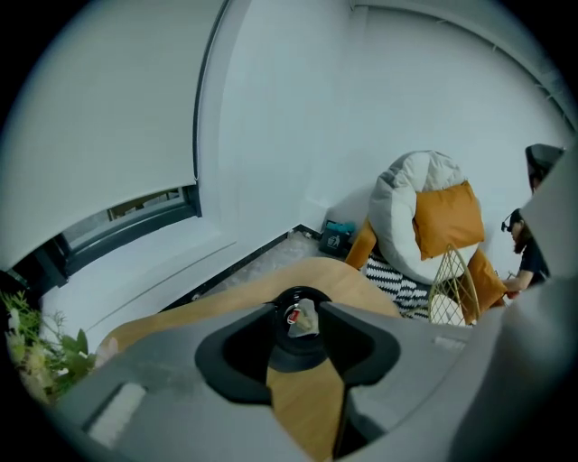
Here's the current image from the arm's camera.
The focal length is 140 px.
Query: Camera distance of point [193, 274] in centimeters?
Result: 61.2 cm
Query: Camera distance of point [206, 217] in centimeters?
Result: 74.1 cm
Query: Camera distance of point [410, 183] in centimeters?
Result: 57.9 cm
Query: Camera distance of point [341, 152] in centimeters?
Result: 107.4 cm
Query: Camera distance of point [172, 281] in centimeters?
Result: 51.4 cm
Query: Camera distance of point [282, 213] in centimeters?
Result: 108.5 cm
